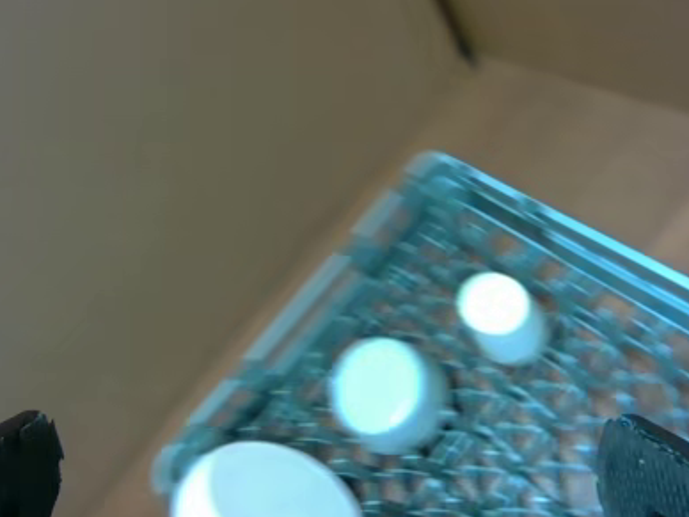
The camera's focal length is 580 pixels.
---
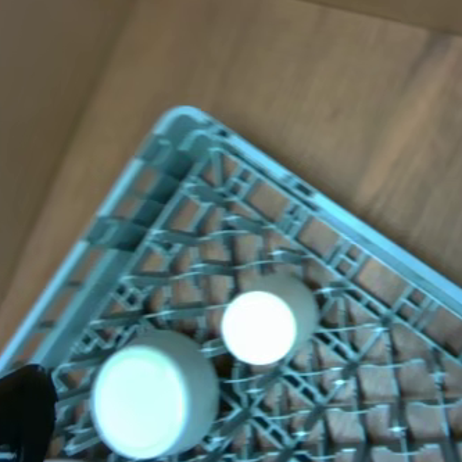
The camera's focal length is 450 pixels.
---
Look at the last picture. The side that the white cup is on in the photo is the left.
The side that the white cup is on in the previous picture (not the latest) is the right.
